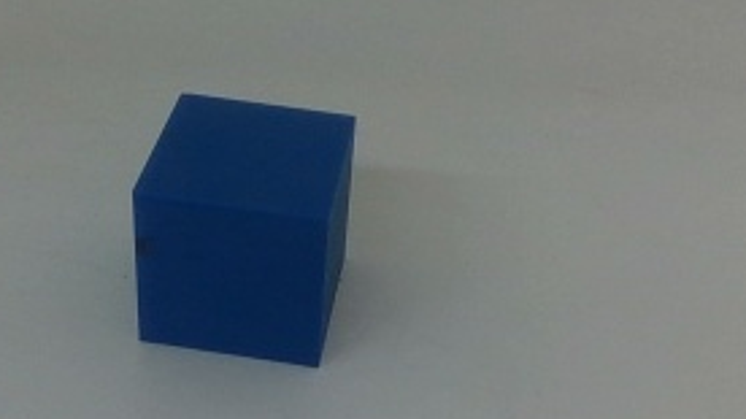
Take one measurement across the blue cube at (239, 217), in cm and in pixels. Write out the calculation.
Physical size ≈ 6.8 cm
Opposite edges: (222, 352), (255, 103)
Size in the image = √((255 − 222)² + (352 − 103)²) = 251 px
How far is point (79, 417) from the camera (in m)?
0.31
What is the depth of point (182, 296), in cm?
31.7
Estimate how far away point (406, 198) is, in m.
0.39
